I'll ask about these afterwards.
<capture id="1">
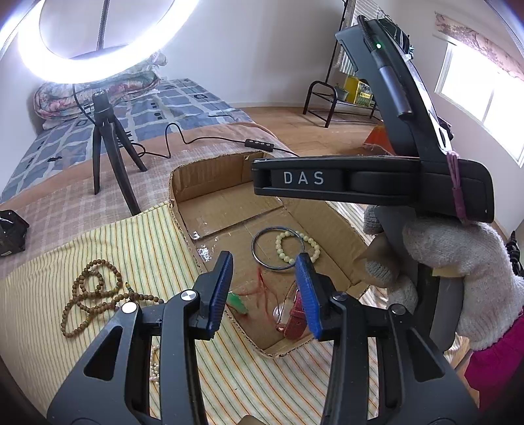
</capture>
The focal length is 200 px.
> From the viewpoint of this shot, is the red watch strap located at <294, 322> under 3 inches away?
No
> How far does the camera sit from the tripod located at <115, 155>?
It's 9.0 inches away.
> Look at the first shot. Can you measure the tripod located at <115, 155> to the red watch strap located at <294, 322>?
The distance is about 12.1 inches.
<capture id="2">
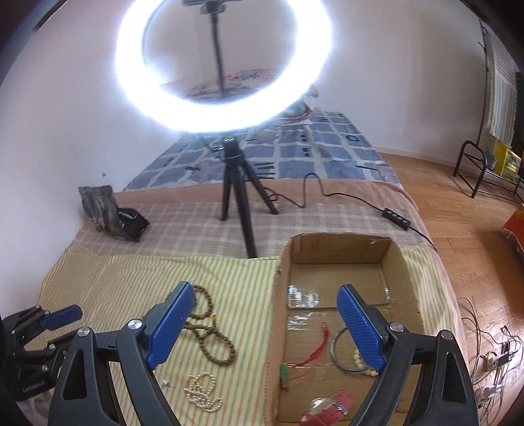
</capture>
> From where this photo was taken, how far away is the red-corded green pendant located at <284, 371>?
The camera is 7.5 inches from the red-corded green pendant located at <284, 371>.
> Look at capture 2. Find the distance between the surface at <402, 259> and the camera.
9.0 inches.
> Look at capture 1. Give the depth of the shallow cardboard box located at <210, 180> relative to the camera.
12.2 inches or so.
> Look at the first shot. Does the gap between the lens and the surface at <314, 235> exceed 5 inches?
Yes
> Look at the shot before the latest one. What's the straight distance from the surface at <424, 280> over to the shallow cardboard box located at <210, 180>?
Roughly 11.8 inches in a straight line.
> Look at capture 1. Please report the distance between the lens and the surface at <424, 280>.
That's 3.4 inches.
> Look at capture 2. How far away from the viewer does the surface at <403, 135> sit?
49.2 inches, roughly.
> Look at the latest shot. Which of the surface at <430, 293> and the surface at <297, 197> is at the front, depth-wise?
The surface at <430, 293>, it seems.
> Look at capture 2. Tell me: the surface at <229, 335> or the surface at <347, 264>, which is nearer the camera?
Looks like the surface at <229, 335>.
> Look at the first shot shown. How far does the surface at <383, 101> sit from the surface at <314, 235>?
roughly 9.2 inches
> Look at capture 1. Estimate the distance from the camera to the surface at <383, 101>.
It's about 2.8 inches away.
